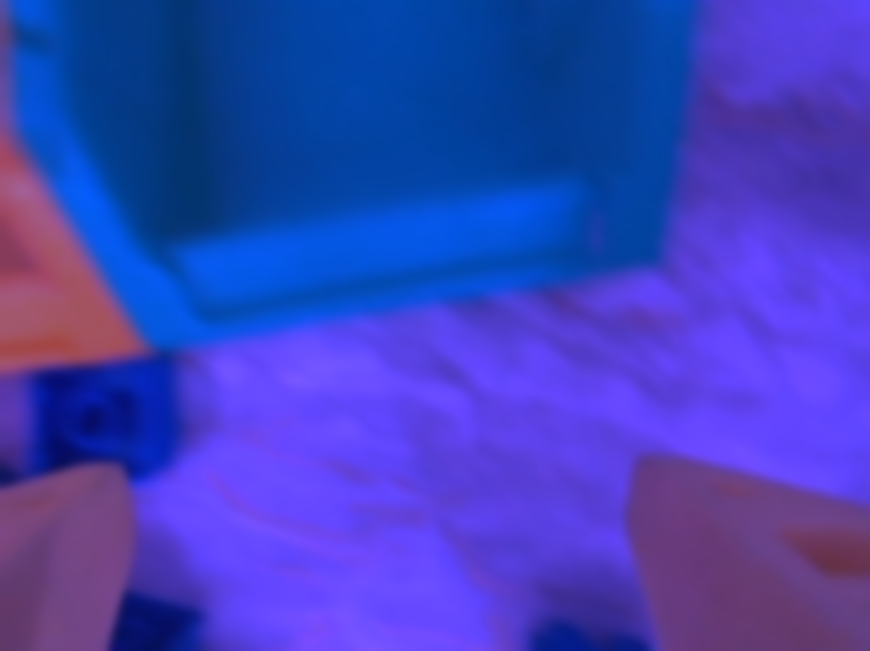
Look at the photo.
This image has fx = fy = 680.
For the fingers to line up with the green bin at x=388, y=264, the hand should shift 0.1 inches right.
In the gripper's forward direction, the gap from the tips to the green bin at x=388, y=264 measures 2.4 inches.
